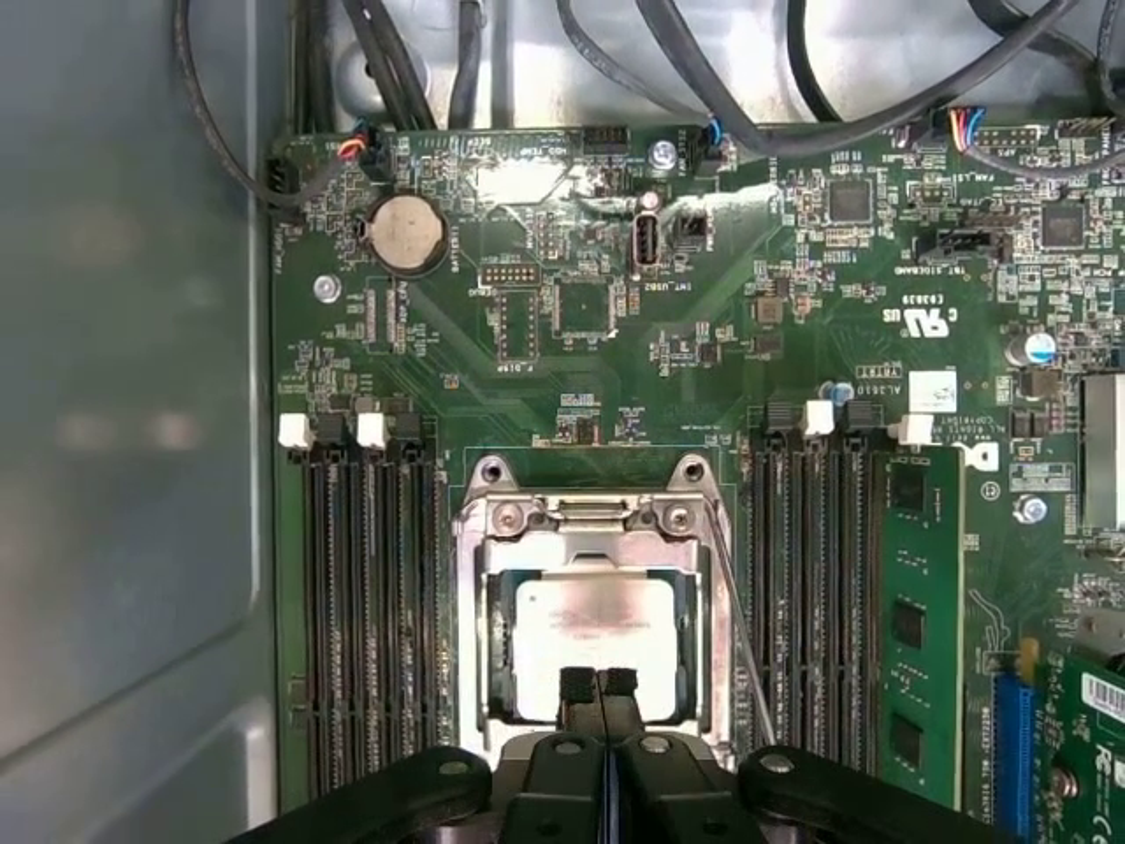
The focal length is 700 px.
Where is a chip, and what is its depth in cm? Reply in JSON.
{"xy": [1064, 218], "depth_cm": 18.9}
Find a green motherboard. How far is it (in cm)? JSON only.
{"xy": [872, 329], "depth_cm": 19.2}
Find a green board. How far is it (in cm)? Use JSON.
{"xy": [798, 280], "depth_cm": 19.2}
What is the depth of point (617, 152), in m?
0.192
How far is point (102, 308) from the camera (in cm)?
13.2
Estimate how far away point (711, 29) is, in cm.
20.5
